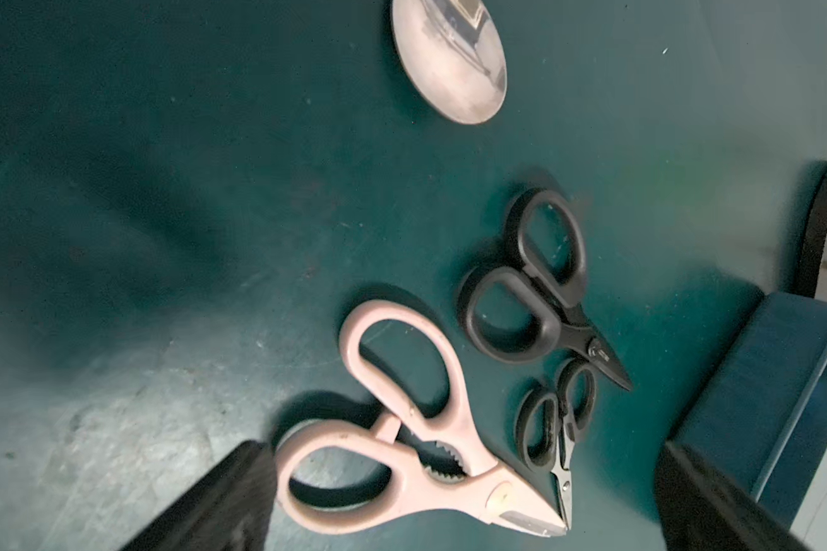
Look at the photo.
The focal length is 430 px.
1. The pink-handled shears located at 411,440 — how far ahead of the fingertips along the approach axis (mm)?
55 millimeters
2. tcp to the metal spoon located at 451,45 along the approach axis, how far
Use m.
0.075 meters
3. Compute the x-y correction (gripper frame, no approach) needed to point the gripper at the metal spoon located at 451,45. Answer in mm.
5 millimeters to the left / 77 millimeters up
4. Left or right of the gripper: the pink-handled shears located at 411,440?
left
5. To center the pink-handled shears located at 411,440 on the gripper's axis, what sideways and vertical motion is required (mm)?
23 millimeters to the left / 61 millimeters down
